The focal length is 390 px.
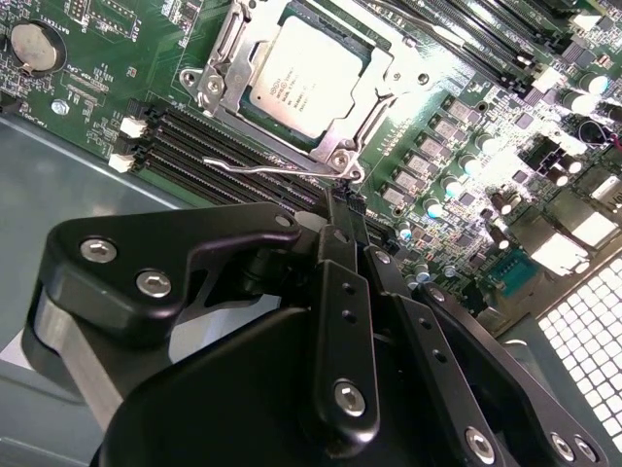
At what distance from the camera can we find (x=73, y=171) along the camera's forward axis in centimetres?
19.8

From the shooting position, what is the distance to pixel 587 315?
6.96 inches

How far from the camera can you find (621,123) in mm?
175

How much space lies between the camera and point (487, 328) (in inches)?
8.61

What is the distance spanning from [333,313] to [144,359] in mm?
38

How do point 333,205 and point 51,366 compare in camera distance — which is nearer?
point 51,366

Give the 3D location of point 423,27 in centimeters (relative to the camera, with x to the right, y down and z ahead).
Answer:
(4.9, -8.8, 16.5)

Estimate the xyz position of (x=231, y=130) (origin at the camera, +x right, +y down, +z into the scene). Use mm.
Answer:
(-39, -51, 194)

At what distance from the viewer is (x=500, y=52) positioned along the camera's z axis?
0.166m

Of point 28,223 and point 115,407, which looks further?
point 28,223

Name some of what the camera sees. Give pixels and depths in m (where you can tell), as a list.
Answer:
- thin wire locking lever (262, 167)
- cpu cover (389, 79): 0.172 m

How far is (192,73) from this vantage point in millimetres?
180

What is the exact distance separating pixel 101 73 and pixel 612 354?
262 mm

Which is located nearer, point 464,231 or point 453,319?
point 453,319

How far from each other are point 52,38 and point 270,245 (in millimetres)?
156

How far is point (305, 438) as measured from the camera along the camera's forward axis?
2.44 inches

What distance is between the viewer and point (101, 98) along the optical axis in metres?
0.189

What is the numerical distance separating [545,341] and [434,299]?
4.55 inches
